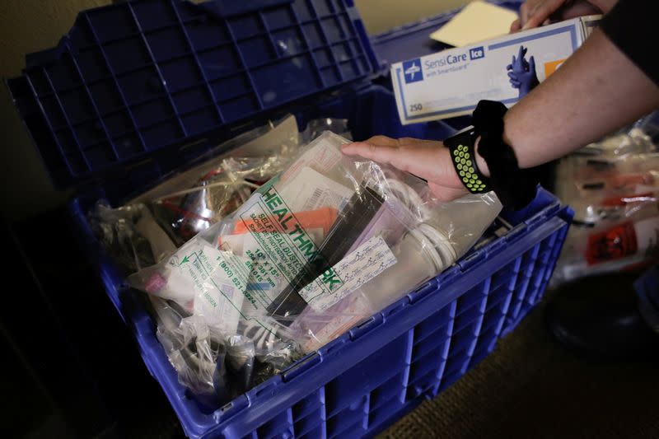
* **the white paper label @ x=348, y=274 depth value:** 0.631m
* **the white paper label @ x=348, y=274 distance from the green polka dot wristband @ x=467, y=162:** 0.155m
* **the cardboard box depth from viewpoint:** 0.781m
* **farther one between the surface at x=371, y=79 and the green polka dot wristband:** the surface at x=371, y=79
* **distance camera to the surface at x=133, y=182:** 0.809m
